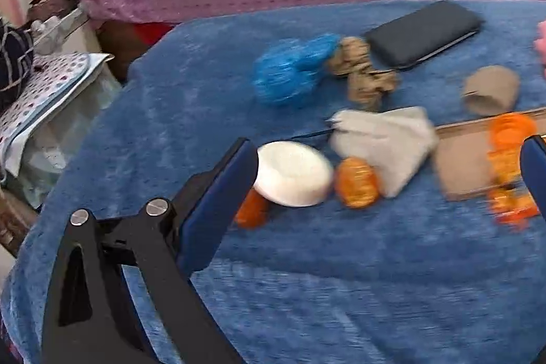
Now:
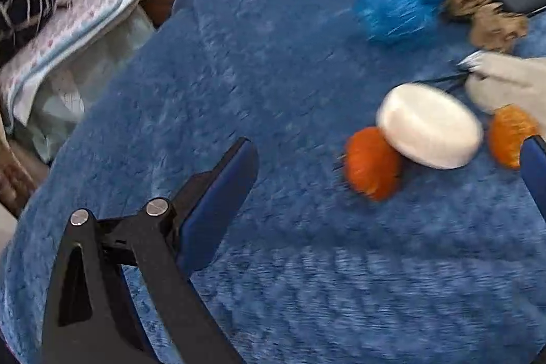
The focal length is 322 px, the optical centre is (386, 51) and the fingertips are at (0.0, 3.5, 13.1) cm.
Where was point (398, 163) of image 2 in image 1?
[265, 202]
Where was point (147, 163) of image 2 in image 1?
[108, 203]
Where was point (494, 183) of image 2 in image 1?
[337, 218]
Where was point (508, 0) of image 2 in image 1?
[394, 52]
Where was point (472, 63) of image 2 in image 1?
[335, 119]
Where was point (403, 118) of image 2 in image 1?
[263, 171]
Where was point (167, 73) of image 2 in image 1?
[120, 137]
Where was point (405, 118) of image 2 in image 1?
[264, 171]
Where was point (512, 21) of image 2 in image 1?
[378, 78]
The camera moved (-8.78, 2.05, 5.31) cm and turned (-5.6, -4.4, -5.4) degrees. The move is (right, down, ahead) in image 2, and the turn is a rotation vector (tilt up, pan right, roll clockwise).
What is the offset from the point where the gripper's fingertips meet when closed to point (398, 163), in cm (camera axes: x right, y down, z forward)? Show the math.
Same point in image 1: (265, 202)
Lens distortion: too large to triangulate
Depth by eye ≈ 16.4 cm
Right of the camera ≈ 0.6 cm
Down from the camera ≈ 6.0 cm
From the fingertips = (right, down, depth) − fingertips = (0.6, 6.0, 16.4) − (0.0, 3.5, 13.1) = (0.6, 2.5, 3.3) cm
If I closed now, would that point be between the fingertips? no
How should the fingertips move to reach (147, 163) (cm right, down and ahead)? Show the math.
Same point in image 1: (108, 203)
Lens distortion: too large to triangulate
Depth by eye ≈ 15.0 cm
Right of the camera ≈ -14.9 cm
Down from the camera ≈ 7.0 cm
From the fingertips = (right, down, depth) − fingertips = (-14.9, 7.0, 15.0) − (0.0, 3.5, 13.1) = (-14.9, 3.5, 1.9) cm
If I closed now, would that point be between the fingertips? no
